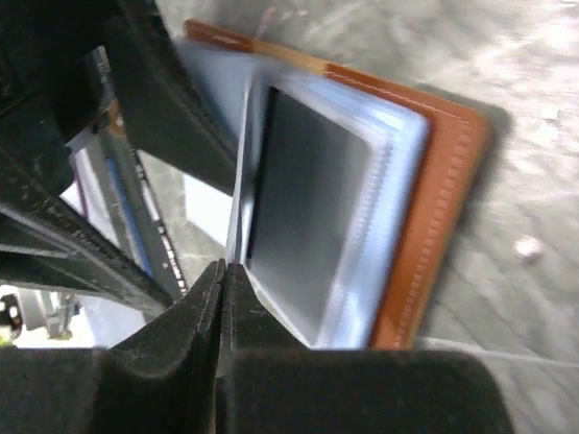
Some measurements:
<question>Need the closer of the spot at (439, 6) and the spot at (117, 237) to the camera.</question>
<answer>the spot at (439, 6)</answer>
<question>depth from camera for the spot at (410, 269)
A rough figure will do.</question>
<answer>14 cm</answer>
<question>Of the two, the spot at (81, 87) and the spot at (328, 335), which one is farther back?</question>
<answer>the spot at (81, 87)</answer>
